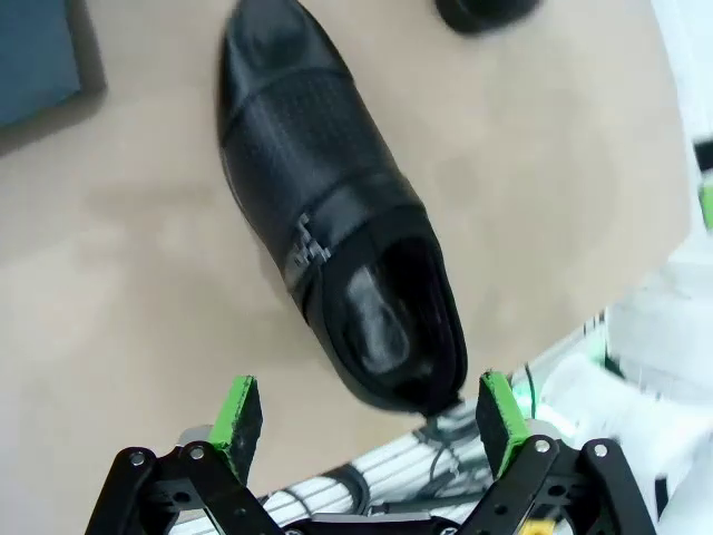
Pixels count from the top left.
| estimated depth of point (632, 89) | 377 millimetres |
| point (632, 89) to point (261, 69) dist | 447 millimetres |
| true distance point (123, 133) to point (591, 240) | 429 millimetres |
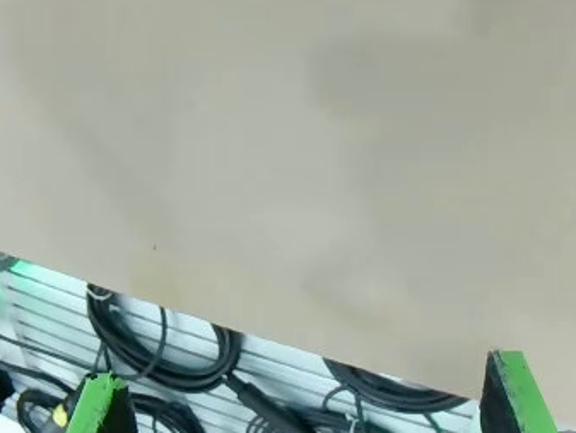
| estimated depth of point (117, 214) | 392 millimetres |
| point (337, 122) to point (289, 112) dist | 25 millimetres |
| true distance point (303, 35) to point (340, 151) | 61 millimetres |
